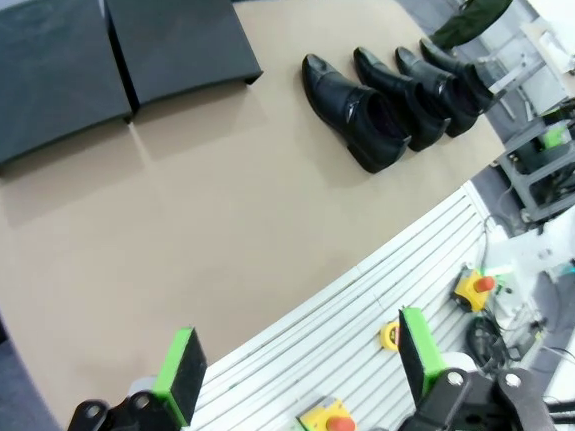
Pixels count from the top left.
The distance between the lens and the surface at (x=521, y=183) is 87.3 inches.
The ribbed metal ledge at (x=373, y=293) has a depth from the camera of 29.2 inches.
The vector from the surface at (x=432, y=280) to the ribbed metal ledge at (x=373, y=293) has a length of 7.2 inches.
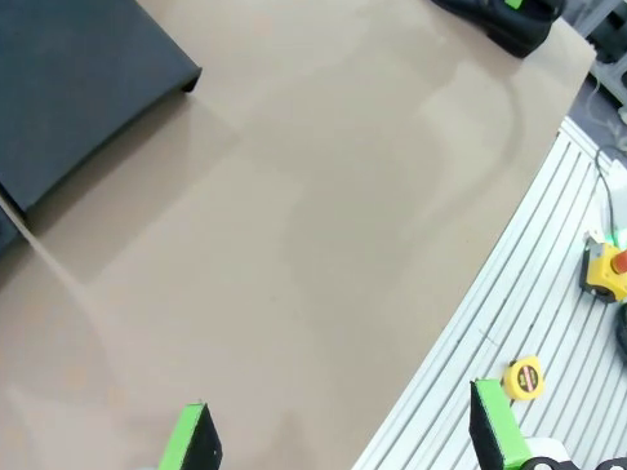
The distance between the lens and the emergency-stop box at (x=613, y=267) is 25.8 inches.
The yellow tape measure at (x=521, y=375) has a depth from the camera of 23.3 inches.
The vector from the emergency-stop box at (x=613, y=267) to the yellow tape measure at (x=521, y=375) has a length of 10.0 inches.
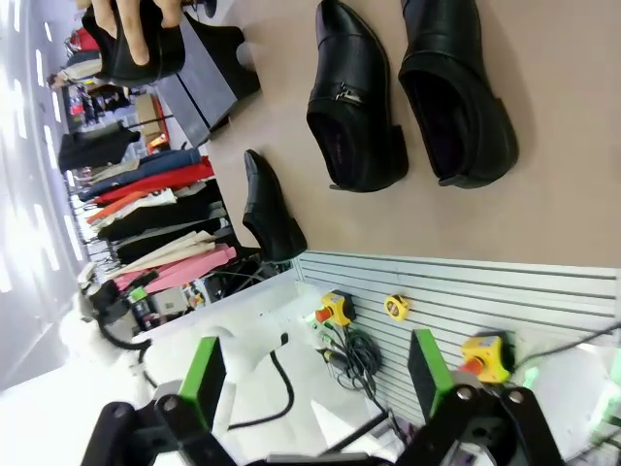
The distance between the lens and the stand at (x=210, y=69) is 26.5 inches.
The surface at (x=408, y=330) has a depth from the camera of 31.4 inches.
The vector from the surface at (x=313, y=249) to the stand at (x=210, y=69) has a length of 17.7 inches.
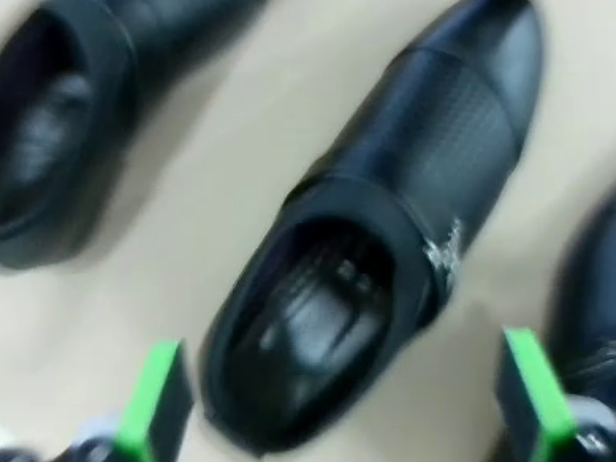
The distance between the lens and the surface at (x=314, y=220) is 8.4 inches.
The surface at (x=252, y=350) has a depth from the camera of 8.6 inches.
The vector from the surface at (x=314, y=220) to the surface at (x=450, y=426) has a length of 6.5 inches.
